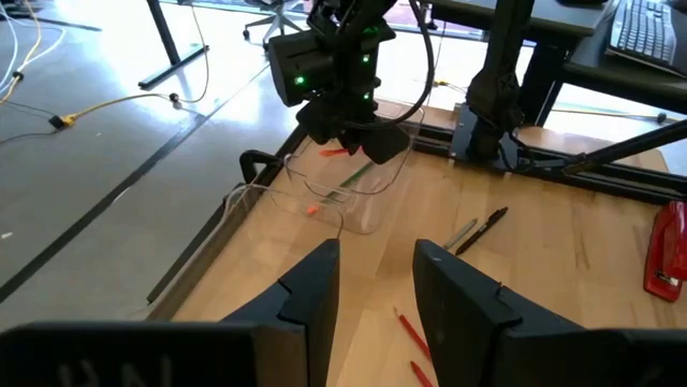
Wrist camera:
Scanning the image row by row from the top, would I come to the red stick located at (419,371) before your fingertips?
No.
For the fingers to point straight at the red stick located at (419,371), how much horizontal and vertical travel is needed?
Approximately 7.8 centimetres right and 28.9 centimetres down.
